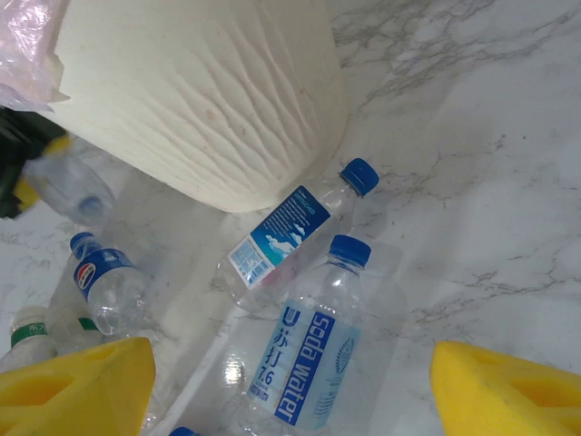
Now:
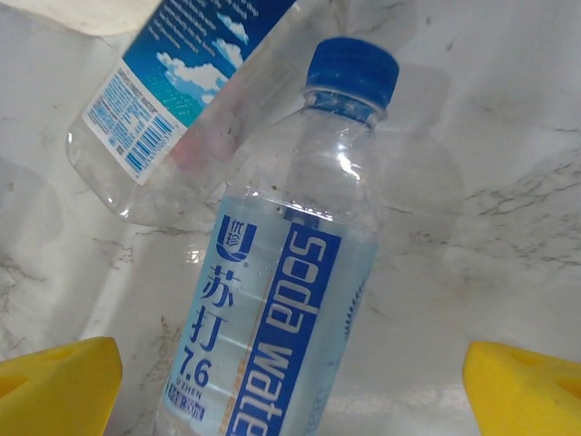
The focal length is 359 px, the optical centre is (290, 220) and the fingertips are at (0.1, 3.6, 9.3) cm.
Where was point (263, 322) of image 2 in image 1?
[299, 354]
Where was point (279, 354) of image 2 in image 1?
[304, 370]
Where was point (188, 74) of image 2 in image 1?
[278, 245]
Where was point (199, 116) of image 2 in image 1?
[280, 262]
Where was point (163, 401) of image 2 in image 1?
[248, 393]
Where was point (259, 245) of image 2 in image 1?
[300, 320]
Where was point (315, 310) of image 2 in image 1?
[321, 350]
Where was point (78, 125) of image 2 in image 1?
[224, 260]
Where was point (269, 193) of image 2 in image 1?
[307, 298]
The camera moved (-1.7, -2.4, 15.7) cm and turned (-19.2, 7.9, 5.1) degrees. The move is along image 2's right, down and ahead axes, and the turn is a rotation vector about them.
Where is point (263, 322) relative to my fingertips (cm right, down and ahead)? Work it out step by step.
In image 1: (299, 354)
Lens distortion: small
With the camera's turn undone = (299, 354) rotated by (19.2, -7.9, -5.1) degrees = (256, 229)
Disparity in y = 229 - 322 = -93 px
Pixels from centre = 229 - 220 = 9 px
Depth = (focal length · move down - pixels from centre · move ahead) / disparity = (359 · (-2.4) - 9 · 15.7) / (-93) = (-861.6 - 141.3) / (-93) = -1002.9 / (-93) = 10.8 cm
Right of the camera = (x - centre x) · depth / focal length = (263 - 290) · 10.8 / 359 = -0.8 cm
Down from the camera = (y - centre y) · depth / focal length = (322 - 220) · 10.8 / 359 = 3.1 cm
From the fingertips = (right, down, depth) - fingertips = (-0.8, 3.1, 10.8) - (0.1, 3.6, 9.3) = (-0.9, -0.5, 1.5) cm
Would the fingertips close on that exact spot? no
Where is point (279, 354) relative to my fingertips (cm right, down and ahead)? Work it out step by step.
In image 1: (304, 370)
Lens distortion: small
With the camera's turn undone = (304, 370) rotated by (19.2, -7.9, -5.1) degrees = (262, 242)
Disparity in y = 242 - 354 = -112 px
Pixels from centre = 242 - 220 = 22 px
Depth = (focal length · move down - pixels from centre · move ahead) / disparity = (359 · (-2.4) - 22 · 15.7) / (-112) = (-861.6 - 345.4) / (-112) = -1207 / (-112) = 10.8 cm
Right of the camera = (x - centre x) · depth / focal length = (279 - 290) · 10.8 / 359 = -0.3 cm
Down from the camera = (y - centre y) · depth / focal length = (354 - 220) · 10.8 / 359 = 4.0 cm
From the fingertips = (right, down, depth) - fingertips = (-0.3, 4.0, 10.8) - (0.1, 3.6, 9.3) = (-0.4, 0.4, 1.5) cm
Would the fingertips close on that exact spot? maybe
